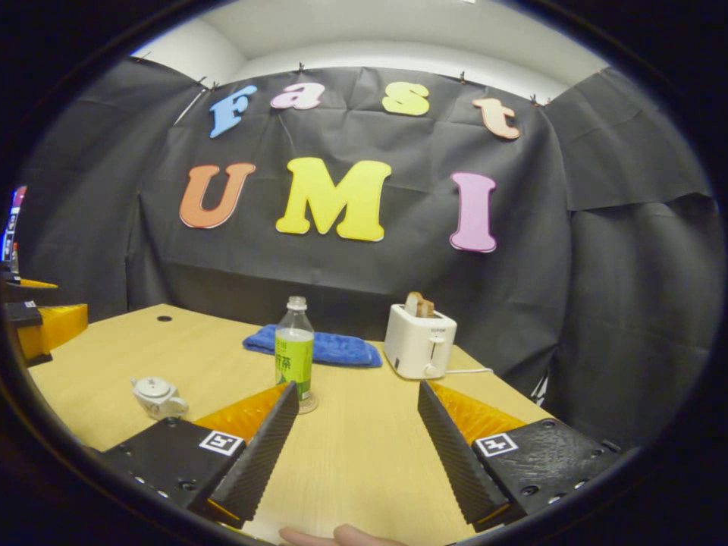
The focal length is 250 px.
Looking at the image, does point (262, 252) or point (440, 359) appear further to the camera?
point (262, 252)

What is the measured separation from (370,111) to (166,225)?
1.037 metres

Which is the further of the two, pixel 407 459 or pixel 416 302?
pixel 416 302

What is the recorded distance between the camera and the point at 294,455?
23.2 centimetres

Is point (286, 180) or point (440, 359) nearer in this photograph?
point (440, 359)

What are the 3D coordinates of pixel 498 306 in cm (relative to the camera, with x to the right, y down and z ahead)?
(44.6, 12.4, 71.2)

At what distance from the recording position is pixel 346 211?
766 mm

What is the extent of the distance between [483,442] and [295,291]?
2.463 feet

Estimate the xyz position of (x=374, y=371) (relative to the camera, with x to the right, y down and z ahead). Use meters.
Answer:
(0.025, 0.272, 0.551)

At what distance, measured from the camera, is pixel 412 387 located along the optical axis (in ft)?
1.555

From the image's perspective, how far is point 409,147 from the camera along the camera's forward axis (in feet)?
2.528

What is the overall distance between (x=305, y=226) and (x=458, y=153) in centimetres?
62.8

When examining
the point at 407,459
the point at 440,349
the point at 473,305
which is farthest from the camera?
the point at 473,305

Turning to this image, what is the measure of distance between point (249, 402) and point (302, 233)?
72.0 centimetres

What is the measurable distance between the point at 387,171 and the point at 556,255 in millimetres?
694

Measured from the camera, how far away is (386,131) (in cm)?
78.1

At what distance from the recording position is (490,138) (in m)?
0.728

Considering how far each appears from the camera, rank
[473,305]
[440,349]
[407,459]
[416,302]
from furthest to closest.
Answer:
1. [473,305]
2. [416,302]
3. [440,349]
4. [407,459]

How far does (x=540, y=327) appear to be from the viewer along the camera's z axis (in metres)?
0.682

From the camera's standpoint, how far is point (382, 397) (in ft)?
1.402

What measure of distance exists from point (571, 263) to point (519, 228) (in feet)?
0.906

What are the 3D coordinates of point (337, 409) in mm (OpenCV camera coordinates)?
(-48, 277, 370)

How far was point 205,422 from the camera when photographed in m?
0.075
